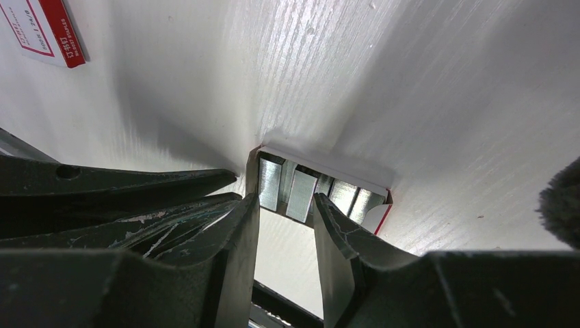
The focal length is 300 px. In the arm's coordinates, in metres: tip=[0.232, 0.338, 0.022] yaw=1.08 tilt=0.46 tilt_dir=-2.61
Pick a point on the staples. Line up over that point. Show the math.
Staples: pixel (300, 195)
Spot straight below the gripper: (292, 187)
Error right in the image: about 0.005 m
Error up in the image: about -0.004 m
Image right, in the arm's axes = (cos(yaw), sin(yaw)) = (cos(1.08), sin(1.08)) = (0.471, 0.882)
Image up, in the arm's axes = (-sin(yaw), cos(yaw)) = (-0.882, 0.471)
Move = error right * image right + error up * image up = 0.005 * (0.471, 0.882) + (-0.004) * (-0.882, 0.471) = (0.006, 0.003) m
Goal = tip + move = (0.232, 0.338) + (0.006, 0.003) = (0.238, 0.341) m
Distance to move = sqrt(0.006^2 + 0.003^2) = 0.007 m
Lined up before moving (within 0.02 m)? 0.007 < 0.02, so yes
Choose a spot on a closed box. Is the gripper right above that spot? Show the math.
Closed box: pixel (44, 31)
Spot straight below the gripper: (292, 187)
Error right in the image: about -0.135 m
Error up in the image: about 0.067 m
Image right, in the arm's axes = (cos(yaw), sin(yaw)) = (cos(1.08), sin(1.08)) = (0.471, 0.882)
Image up, in the arm's axes = (-sin(yaw), cos(yaw)) = (-0.882, 0.471)
Move = error right * image right + error up * image up = -0.135 * (0.471, 0.882) + 0.067 * (-0.882, 0.471) = (-0.123, -0.088) m
Goal = tip + move = (0.232, 0.338) + (-0.123, -0.088) = (0.109, 0.250) m
Distance to move = sqrt((-0.123)^2 + (-0.088)^2) = 0.151 m
Lined up (within 0.02 m)? 0.151 >= 0.02, so no
